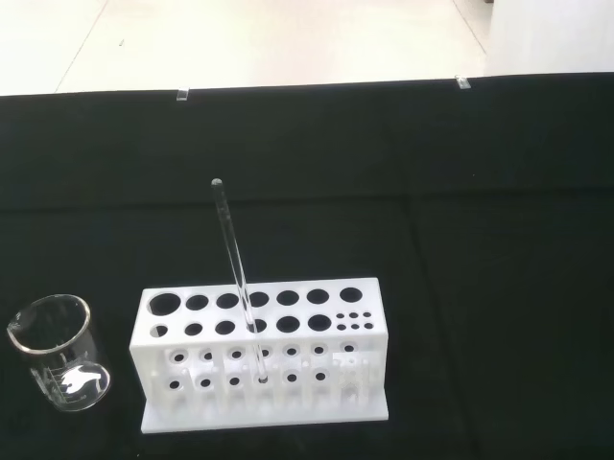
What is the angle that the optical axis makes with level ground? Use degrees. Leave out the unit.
40

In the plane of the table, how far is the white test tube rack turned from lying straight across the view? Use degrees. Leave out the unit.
1

